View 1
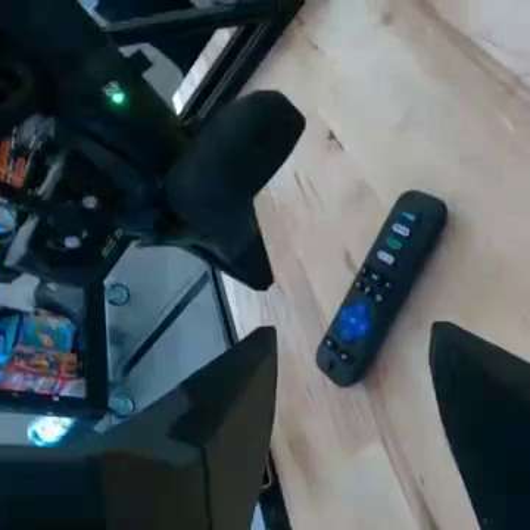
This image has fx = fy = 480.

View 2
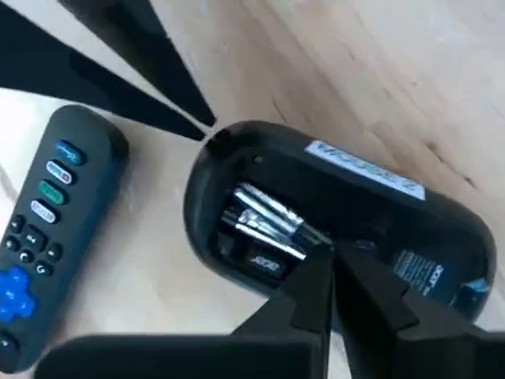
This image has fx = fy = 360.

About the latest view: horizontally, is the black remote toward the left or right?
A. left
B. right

A

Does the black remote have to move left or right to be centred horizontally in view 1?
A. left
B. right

A

